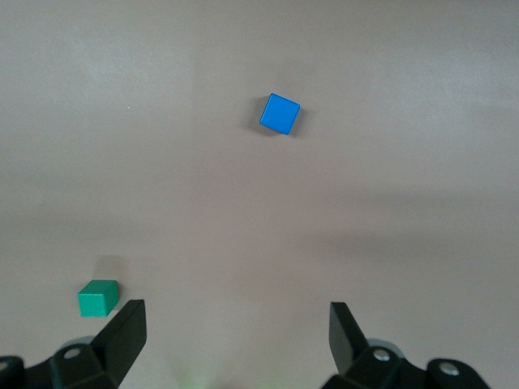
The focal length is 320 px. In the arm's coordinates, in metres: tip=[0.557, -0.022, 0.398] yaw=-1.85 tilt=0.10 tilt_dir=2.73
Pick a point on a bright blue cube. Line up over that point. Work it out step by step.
Bright blue cube: pixel (280, 113)
Spot straight below the gripper: (256, 180)
Error right in the picture ≈ 0.040 m
Error up in the picture ≈ 0.113 m
Picture right, in the arm's axes = (cos(yaw), sin(yaw)) = (cos(-1.85), sin(-1.85)) = (-0.276, -0.961)
Picture up, in the arm's axes = (-sin(yaw), cos(yaw)) = (0.961, -0.276)
Move = error right × picture right + error up × picture up = 0.040 × (-0.276, -0.961) + 0.113 × (0.961, -0.276) = (0.098, -0.070) m
Target = tip + move = (0.557, -0.022) + (0.098, -0.070) = (0.655, -0.092) m
Distance to move = √(0.098² + (-0.070)²) = 0.120 m
Lined up before the move (within 0.02 m)? 0.120 ≥ 0.02, so no
